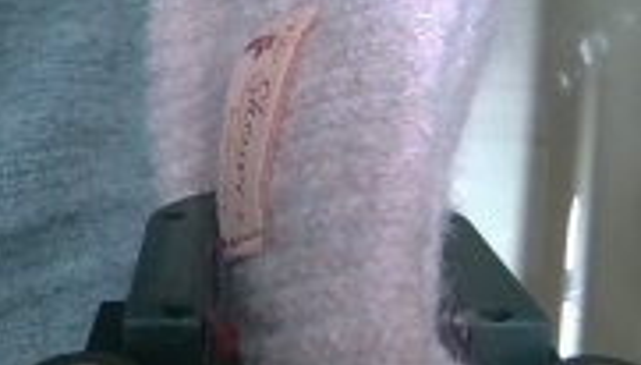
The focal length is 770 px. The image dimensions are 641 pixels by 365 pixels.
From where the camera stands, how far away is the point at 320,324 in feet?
0.277

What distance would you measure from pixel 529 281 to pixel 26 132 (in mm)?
99

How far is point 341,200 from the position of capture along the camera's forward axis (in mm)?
90

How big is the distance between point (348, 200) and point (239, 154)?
0.017 m

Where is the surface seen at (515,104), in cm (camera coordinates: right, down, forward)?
(3.8, -1.5, 16.0)

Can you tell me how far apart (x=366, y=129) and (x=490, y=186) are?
2.76 inches

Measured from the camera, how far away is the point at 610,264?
6.03 inches

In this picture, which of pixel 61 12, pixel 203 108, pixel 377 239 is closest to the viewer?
pixel 377 239

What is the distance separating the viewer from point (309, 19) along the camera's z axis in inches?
4.03

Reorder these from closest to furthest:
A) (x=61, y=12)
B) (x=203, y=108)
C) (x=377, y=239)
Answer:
(x=377, y=239) < (x=203, y=108) < (x=61, y=12)

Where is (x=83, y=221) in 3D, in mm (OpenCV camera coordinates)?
(-43, 7, 135)

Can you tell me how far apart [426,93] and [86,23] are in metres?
0.077

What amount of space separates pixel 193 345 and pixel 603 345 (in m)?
0.105

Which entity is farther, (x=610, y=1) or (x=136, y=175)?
(x=610, y=1)

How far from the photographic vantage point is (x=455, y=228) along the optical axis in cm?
10.1

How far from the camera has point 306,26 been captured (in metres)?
0.102

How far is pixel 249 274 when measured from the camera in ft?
0.301

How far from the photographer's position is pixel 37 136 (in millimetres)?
132

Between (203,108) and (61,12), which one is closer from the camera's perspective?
(203,108)

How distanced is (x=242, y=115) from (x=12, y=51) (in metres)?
0.065

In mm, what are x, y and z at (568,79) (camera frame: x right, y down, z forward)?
(48, -20, 160)

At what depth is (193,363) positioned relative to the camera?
0.233ft
